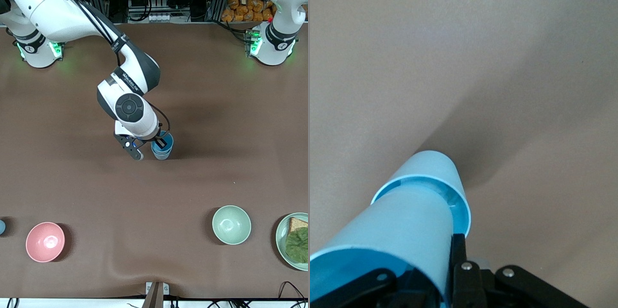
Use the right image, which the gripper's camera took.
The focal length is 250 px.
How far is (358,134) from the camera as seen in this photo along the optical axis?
24.2cm

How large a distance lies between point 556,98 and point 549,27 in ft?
0.211

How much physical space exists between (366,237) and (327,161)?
0.178 metres

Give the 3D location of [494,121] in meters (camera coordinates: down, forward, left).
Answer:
(-0.032, 0.247, -0.030)

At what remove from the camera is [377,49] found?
8.69 inches

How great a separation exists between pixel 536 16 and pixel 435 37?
9.0 centimetres

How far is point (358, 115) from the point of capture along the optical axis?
9.28 inches

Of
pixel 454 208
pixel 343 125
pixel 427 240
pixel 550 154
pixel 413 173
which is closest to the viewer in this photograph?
pixel 427 240

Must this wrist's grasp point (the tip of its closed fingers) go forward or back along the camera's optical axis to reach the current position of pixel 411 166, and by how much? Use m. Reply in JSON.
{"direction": "forward", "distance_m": 0.024}

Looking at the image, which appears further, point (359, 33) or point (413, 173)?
point (359, 33)

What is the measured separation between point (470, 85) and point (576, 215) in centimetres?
19.3

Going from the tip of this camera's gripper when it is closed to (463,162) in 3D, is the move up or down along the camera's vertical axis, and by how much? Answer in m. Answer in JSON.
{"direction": "up", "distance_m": 0.051}

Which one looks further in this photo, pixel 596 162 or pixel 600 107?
pixel 596 162

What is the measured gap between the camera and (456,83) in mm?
234

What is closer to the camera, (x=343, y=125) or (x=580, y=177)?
(x=343, y=125)

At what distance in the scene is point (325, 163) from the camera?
250 millimetres

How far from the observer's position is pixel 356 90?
22.9 cm

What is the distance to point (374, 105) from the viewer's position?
23.4 cm

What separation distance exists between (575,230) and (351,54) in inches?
11.94

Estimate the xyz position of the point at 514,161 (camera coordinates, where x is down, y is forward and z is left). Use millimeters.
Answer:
(9, 262, -53)

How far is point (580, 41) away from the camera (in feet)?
0.735

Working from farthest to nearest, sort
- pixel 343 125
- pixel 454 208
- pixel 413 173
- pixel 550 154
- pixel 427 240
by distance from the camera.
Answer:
pixel 550 154 > pixel 343 125 > pixel 454 208 > pixel 413 173 > pixel 427 240

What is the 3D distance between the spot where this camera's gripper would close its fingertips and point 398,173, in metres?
0.062

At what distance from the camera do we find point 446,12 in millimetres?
213

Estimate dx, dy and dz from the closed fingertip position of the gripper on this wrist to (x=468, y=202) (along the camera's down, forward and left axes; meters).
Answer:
(-0.008, 0.107, -0.013)

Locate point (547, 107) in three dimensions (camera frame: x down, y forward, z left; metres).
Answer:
(-0.045, 0.244, -0.082)

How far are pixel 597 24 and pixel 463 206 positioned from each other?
0.655ft
